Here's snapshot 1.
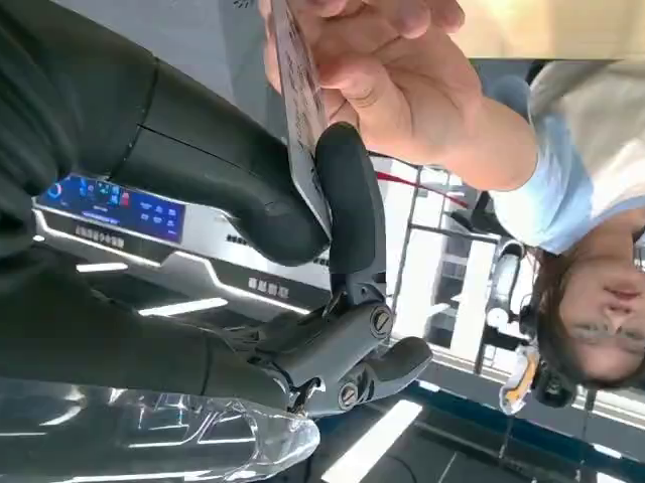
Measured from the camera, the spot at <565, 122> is 671 mm away.
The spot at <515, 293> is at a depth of 1663 mm.
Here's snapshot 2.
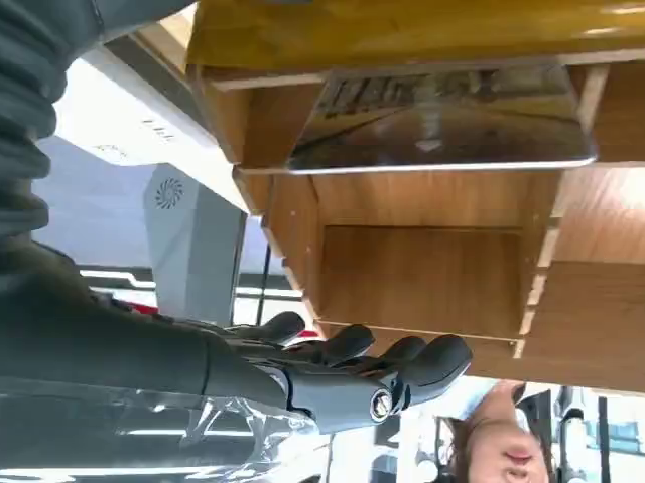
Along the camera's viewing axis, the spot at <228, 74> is 116 mm out.
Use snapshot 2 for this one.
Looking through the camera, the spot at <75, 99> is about 212 mm away.
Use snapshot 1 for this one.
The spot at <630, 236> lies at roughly 730 mm from the camera.
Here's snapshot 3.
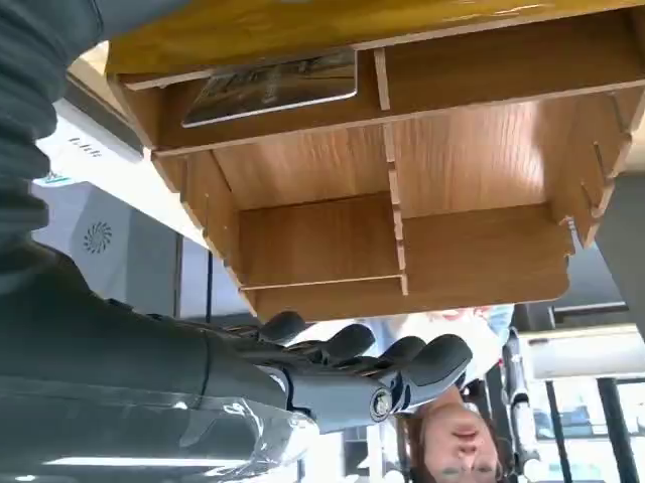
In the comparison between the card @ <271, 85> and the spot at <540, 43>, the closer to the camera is the card @ <271, 85>.
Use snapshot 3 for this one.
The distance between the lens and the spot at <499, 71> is 167 mm.
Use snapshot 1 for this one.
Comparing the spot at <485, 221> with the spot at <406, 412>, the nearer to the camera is the spot at <485, 221>.
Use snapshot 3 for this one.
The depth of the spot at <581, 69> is 161 mm.
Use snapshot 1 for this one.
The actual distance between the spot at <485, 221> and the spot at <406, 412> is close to 2693 mm.
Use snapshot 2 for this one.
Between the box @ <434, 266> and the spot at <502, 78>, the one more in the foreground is the spot at <502, 78>.
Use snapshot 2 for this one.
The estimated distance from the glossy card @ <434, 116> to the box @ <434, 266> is 130 mm.
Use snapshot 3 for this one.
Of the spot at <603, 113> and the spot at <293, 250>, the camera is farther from the spot at <293, 250>.
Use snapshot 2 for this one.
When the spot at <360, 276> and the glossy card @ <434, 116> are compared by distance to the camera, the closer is the glossy card @ <434, 116>.
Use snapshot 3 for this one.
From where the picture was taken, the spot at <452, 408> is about 877 mm away.
